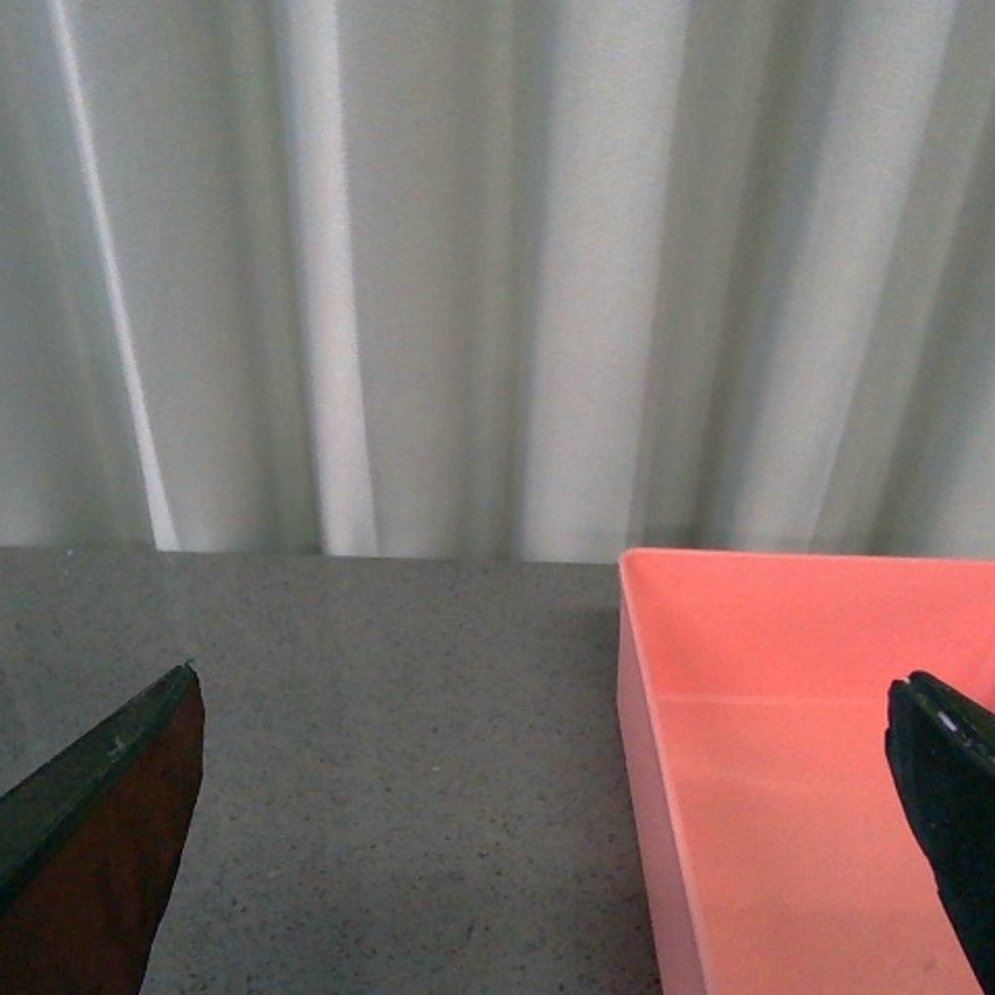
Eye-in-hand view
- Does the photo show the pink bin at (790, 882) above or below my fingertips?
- below
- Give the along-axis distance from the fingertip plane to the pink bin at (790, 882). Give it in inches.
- 7.2 in
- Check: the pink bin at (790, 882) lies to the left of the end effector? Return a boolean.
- false
